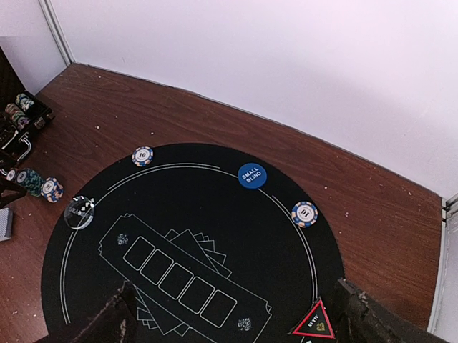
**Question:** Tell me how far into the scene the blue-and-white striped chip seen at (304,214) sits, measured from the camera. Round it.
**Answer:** 35 cm

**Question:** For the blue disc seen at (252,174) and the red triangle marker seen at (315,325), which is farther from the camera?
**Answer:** The blue disc

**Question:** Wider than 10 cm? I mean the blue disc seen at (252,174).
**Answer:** No

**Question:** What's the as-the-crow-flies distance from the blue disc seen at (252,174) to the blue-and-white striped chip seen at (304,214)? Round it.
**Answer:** 11 cm

